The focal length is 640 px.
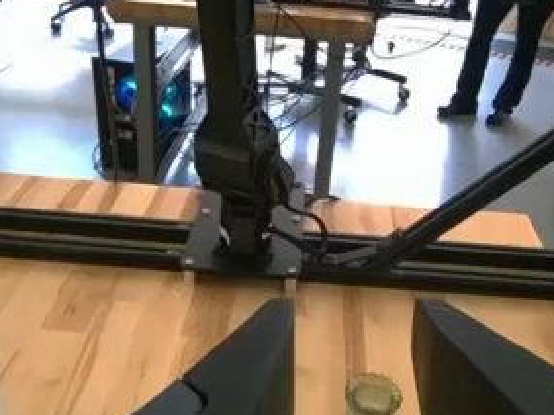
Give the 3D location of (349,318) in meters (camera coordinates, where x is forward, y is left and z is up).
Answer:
(0.662, -0.076, -0.116)

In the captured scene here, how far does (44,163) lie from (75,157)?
0.454 ft

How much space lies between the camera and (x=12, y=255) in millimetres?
732

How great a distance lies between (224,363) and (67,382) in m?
0.540

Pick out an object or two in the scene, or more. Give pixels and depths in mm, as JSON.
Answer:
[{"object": "table", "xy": [345, 24], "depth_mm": 1872}]

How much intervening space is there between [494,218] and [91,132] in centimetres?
259.1

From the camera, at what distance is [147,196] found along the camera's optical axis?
2.831 feet

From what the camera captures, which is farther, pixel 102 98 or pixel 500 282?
pixel 102 98

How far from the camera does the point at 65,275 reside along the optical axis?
70.7cm

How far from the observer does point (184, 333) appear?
24.82 inches

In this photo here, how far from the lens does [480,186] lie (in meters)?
0.666

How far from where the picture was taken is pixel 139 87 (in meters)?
1.944

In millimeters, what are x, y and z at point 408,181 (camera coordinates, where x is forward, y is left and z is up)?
(2834, -590, 118)

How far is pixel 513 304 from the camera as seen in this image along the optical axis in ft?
2.283

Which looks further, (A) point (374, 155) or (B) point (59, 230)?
(A) point (374, 155)

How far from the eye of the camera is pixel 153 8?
181.4 cm

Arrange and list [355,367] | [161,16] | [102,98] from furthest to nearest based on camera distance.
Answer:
1. [102,98]
2. [161,16]
3. [355,367]

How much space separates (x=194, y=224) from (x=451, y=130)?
113.41 inches
